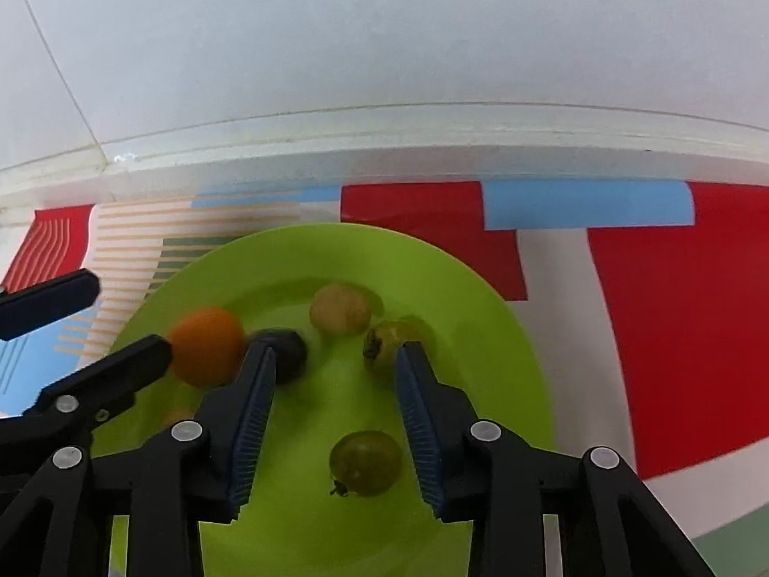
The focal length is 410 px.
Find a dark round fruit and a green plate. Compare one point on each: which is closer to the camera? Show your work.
Dark round fruit: at (289, 348), depth ≈ 17.6 cm
Green plate: at (312, 568), depth ≈ 12.8 cm
Depths: 12.8 < 17.6
Closer: green plate
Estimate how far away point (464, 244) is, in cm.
22.6
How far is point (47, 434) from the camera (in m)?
0.08
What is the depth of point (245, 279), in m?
0.22
